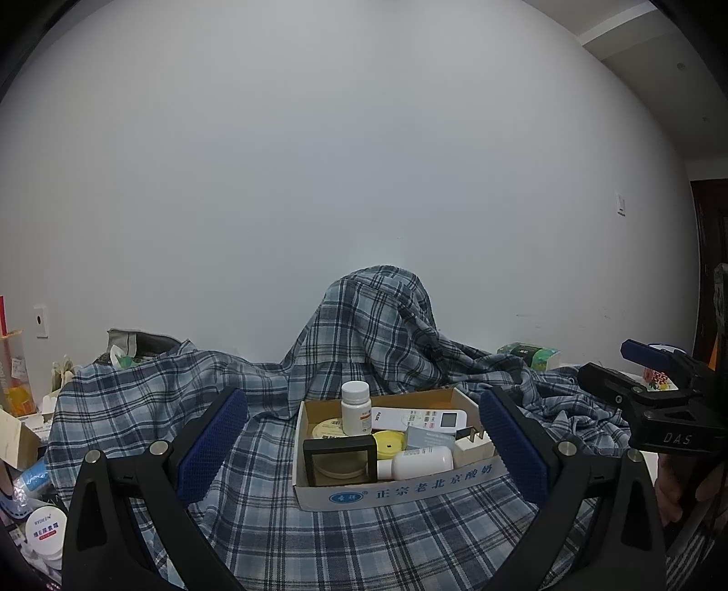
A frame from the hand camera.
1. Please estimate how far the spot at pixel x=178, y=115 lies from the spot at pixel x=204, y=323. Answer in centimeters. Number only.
50.6
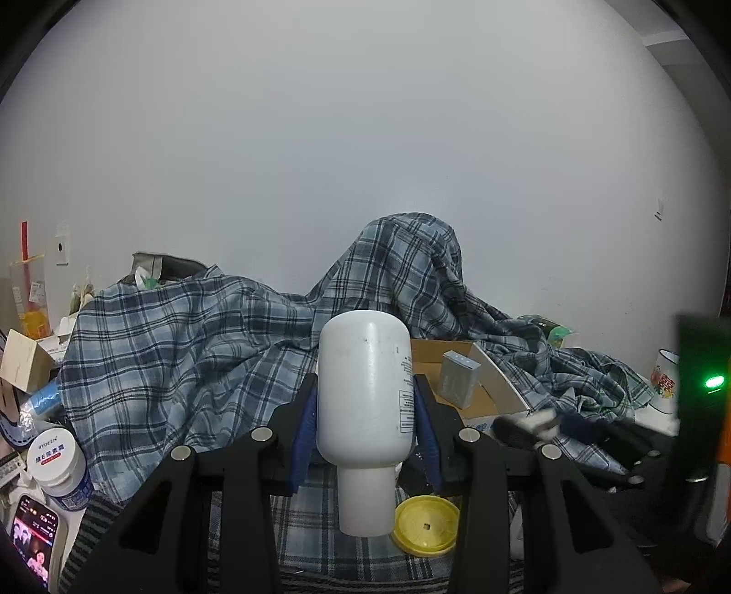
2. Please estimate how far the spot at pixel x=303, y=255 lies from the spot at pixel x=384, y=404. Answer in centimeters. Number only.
50.0
